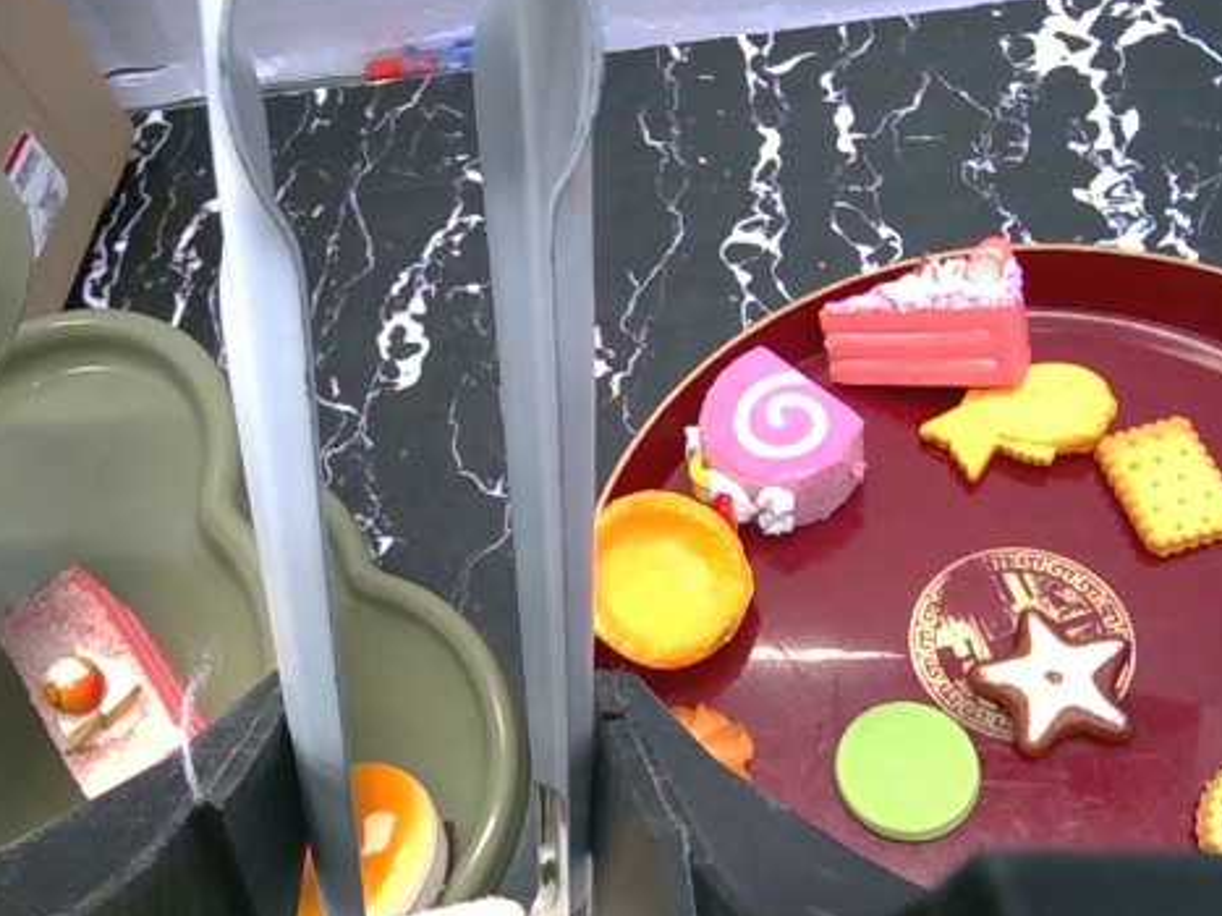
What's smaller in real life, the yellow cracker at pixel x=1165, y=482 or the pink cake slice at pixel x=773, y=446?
The yellow cracker.
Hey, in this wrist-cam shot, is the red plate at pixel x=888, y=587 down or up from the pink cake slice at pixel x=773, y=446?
Down.
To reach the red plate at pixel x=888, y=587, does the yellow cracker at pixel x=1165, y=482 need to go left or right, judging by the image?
Left.
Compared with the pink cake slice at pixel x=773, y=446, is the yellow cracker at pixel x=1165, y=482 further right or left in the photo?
Right.
